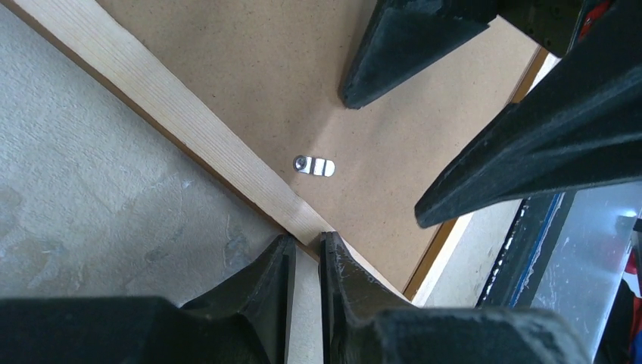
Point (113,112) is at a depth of 10.9 centimetres.
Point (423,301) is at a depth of 20.9 centimetres.
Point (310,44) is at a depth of 13.9 centimetres.
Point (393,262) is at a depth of 19.7 centimetres.
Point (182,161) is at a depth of 12.5 centimetres.
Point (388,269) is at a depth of 19.5 centimetres.
